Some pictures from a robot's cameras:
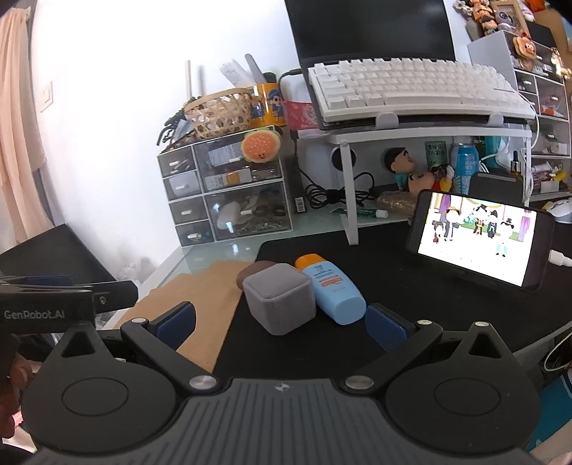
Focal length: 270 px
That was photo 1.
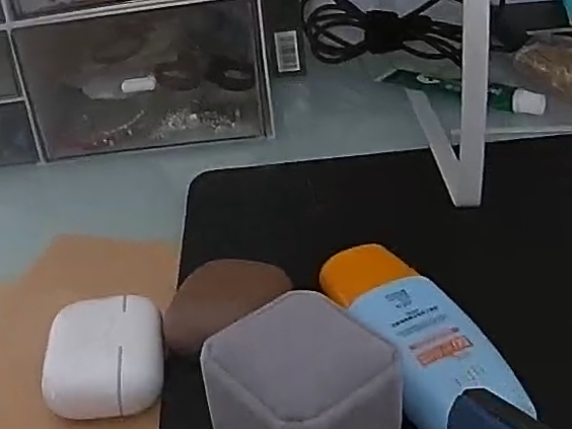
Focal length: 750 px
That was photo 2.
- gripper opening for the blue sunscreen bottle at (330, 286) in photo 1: 0.04 metres
